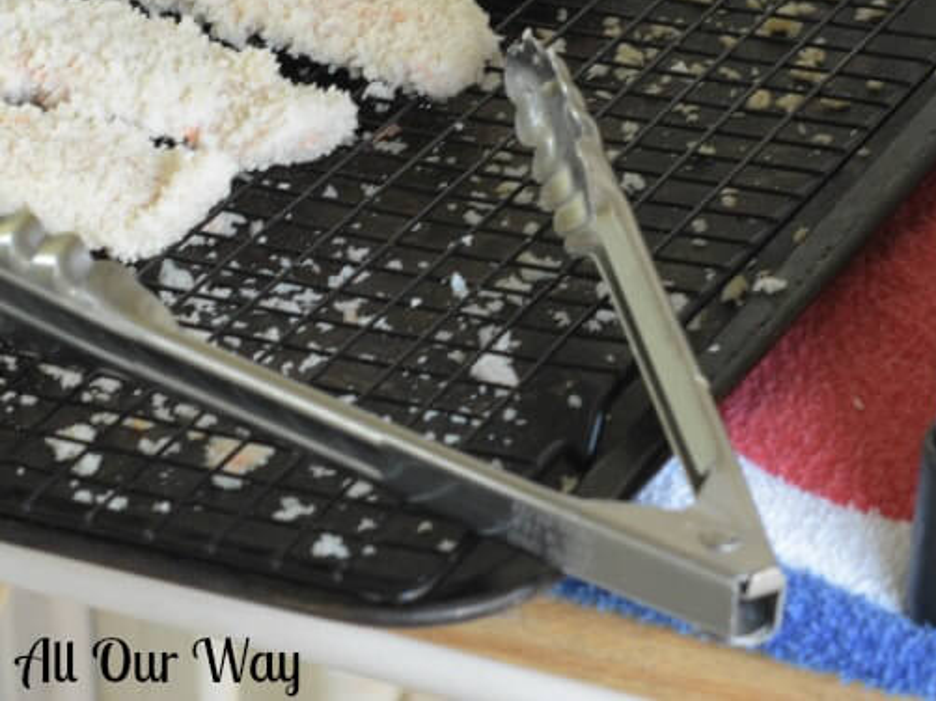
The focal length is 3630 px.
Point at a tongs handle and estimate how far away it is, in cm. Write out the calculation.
Location: (612, 248)
Edge pixels: (519, 43), (713, 468)
Span in pixels = sqrt((713 - 519)**2 + (468 - 43)**2) = 467 px
Physical span ~ 14.6 cm
Distance = focal length * physical span / span in pixels = 3630 * 14.6 / 467 = 113.5 cm
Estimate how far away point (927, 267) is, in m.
1.224
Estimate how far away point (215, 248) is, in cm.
120.9
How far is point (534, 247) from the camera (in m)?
1.203
